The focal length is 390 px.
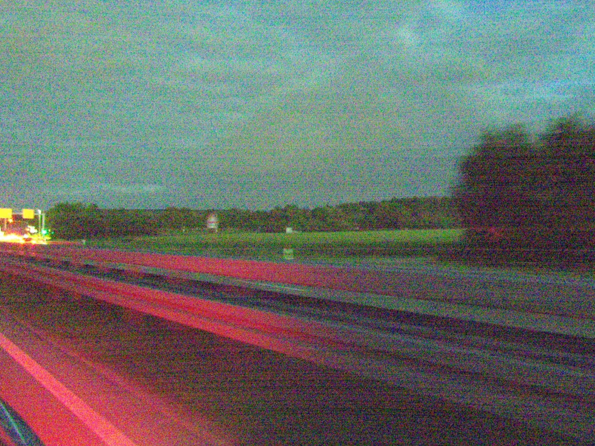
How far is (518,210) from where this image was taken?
17283 mm

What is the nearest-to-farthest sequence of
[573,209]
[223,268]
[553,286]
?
[553,286]
[573,209]
[223,268]

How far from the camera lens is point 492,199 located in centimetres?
1950

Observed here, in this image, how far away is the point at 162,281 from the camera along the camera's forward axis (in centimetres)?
1424

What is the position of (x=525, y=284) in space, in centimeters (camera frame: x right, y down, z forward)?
(781, 206, 1290)

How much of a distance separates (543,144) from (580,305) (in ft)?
36.5

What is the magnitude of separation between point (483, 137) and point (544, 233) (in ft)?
18.7

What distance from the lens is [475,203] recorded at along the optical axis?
1843 centimetres

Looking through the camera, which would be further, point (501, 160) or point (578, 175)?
point (501, 160)

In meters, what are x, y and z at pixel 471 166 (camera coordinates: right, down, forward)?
(8.91, -2.80, 19.35)

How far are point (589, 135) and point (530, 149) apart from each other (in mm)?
2458

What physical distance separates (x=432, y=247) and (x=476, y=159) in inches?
422

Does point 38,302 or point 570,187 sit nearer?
point 38,302

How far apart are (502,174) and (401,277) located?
22.8ft

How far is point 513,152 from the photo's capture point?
18969 millimetres

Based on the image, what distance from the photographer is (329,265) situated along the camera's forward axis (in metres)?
19.7

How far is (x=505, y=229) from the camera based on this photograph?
18.1 meters

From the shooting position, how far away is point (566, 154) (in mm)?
16287

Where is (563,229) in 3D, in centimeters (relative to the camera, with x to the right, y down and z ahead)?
(1151, 28, 1620)

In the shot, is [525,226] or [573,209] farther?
[525,226]

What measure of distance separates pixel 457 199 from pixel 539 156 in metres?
4.96

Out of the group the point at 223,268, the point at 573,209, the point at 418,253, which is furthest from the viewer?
the point at 418,253

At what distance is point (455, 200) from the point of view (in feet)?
69.9
